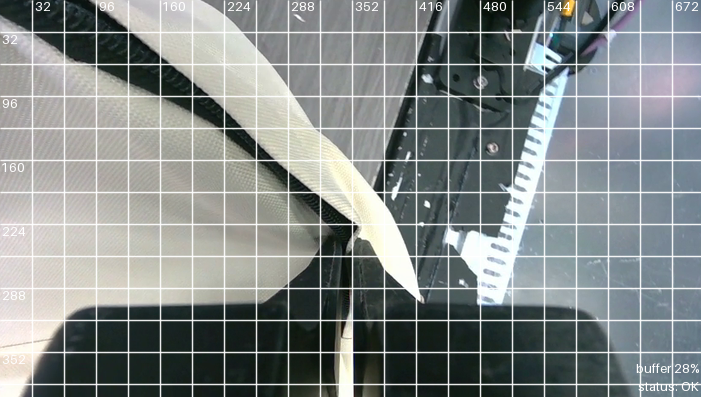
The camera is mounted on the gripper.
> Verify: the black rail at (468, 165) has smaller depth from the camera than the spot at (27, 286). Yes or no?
no
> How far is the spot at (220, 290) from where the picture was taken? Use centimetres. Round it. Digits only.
17
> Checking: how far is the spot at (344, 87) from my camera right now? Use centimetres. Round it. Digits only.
28
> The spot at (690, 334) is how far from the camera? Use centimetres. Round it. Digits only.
35
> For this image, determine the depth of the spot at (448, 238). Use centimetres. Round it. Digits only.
30
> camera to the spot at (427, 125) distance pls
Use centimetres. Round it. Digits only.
30
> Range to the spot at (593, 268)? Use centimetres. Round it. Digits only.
33
